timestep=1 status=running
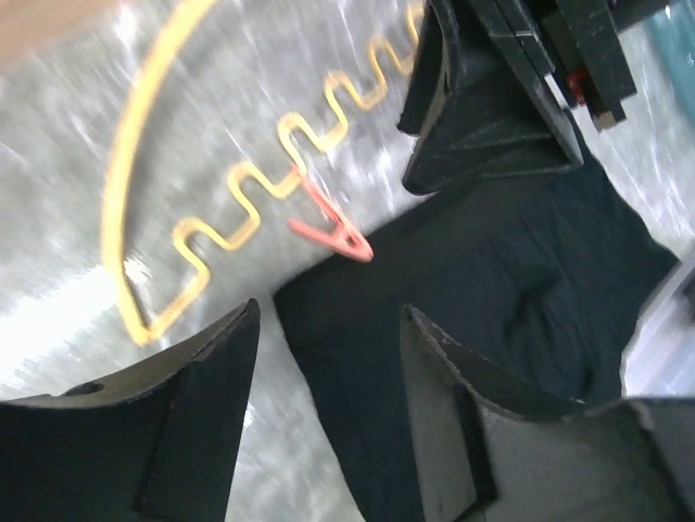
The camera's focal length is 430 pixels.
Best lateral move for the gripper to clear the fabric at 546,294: left.
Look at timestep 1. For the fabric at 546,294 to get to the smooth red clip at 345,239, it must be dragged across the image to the left.
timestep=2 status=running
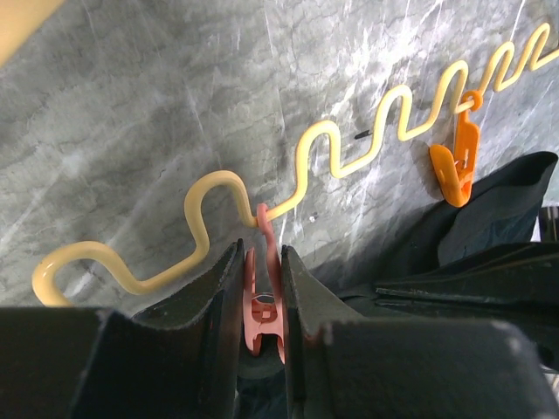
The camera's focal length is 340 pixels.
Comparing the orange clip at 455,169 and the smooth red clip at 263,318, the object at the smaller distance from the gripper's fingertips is the smooth red clip.
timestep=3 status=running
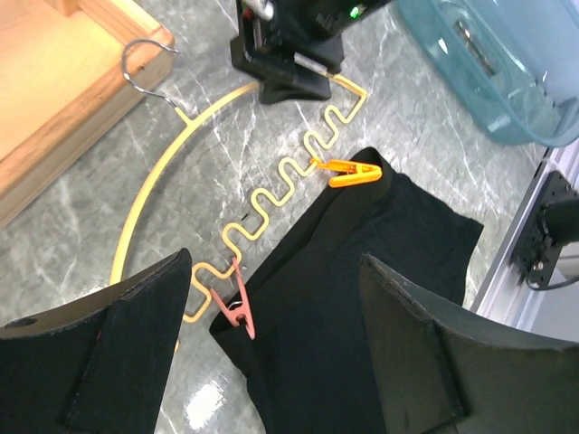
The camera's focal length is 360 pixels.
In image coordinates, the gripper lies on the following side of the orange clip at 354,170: left.
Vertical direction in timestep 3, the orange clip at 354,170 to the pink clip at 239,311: down.
